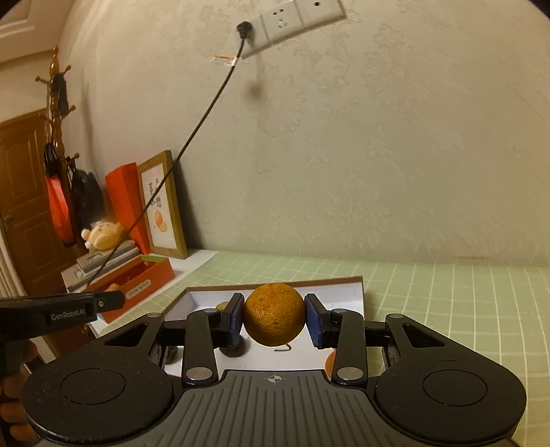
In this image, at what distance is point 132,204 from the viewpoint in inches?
34.27

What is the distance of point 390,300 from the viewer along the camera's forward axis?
360 mm

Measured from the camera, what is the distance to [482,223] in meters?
0.345

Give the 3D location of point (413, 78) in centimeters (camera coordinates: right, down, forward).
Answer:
(23.4, -26.7, 32.3)

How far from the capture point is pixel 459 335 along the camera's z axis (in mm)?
246

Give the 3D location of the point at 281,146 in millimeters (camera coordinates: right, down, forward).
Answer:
(14, -196, 530)

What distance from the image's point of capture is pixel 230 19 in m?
0.443

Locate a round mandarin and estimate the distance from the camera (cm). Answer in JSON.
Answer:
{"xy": [274, 315], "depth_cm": 11.8}

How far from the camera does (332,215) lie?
527 mm

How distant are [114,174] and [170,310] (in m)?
0.744

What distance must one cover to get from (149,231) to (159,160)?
1.002 feet

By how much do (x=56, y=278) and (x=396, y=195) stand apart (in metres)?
2.628

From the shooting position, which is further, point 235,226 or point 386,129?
point 235,226

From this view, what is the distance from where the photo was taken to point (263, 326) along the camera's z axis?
11.8 centimetres

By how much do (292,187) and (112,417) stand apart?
54.7 cm

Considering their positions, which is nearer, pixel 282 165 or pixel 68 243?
pixel 282 165

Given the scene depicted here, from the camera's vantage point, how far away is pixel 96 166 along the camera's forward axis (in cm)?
124.6

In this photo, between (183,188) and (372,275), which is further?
(183,188)
